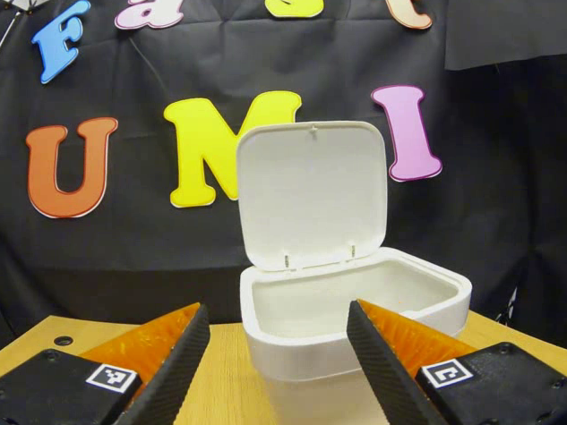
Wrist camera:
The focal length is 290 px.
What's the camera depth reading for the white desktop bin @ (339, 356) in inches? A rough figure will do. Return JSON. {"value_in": 7}
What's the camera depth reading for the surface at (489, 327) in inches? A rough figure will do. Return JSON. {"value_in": 19}
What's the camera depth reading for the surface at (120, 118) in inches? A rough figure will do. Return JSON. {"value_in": 26}
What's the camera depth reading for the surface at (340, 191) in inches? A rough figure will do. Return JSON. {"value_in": 14}
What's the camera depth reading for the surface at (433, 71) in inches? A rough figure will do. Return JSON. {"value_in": 30}
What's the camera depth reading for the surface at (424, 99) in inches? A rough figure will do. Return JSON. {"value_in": 30}
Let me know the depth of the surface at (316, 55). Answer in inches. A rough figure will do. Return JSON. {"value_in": 31}
